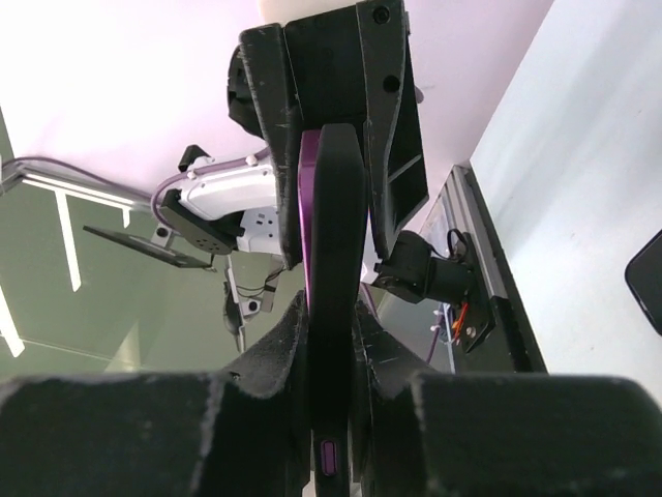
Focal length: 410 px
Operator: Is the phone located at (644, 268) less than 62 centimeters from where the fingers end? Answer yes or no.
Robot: Yes.
